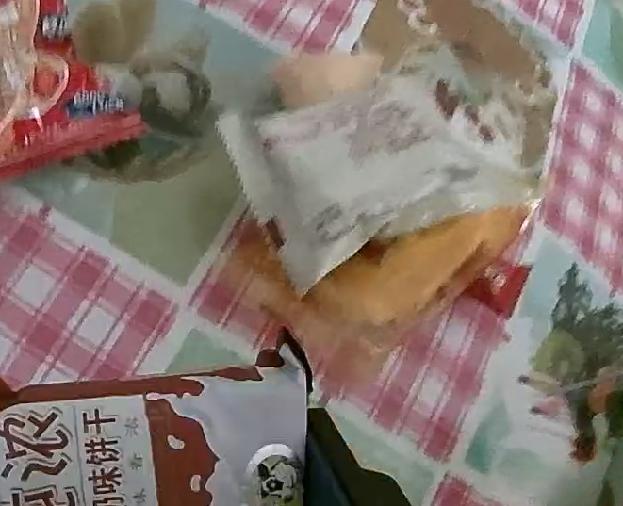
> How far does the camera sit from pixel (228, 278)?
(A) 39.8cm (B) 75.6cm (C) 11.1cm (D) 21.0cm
D
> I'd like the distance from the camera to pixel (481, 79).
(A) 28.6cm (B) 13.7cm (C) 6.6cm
A
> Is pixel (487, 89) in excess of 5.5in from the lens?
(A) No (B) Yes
B
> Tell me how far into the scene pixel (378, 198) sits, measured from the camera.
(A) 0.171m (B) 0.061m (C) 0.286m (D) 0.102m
A
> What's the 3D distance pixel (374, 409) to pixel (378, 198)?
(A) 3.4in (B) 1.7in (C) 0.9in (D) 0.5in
A
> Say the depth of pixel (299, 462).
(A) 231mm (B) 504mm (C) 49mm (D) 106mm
D
